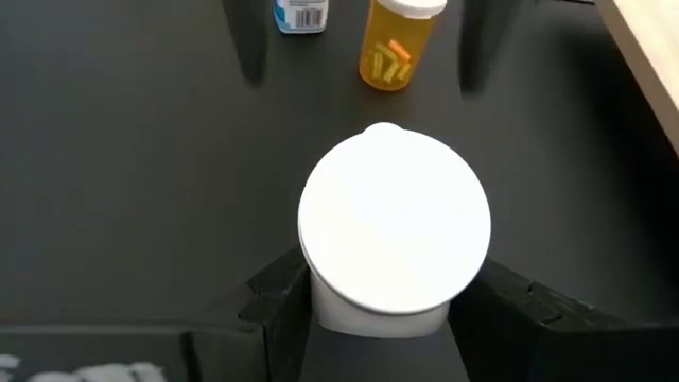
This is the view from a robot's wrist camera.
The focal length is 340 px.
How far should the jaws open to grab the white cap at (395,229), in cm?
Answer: About 4.1 centimeters
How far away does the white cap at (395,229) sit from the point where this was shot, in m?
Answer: About 0.073 meters
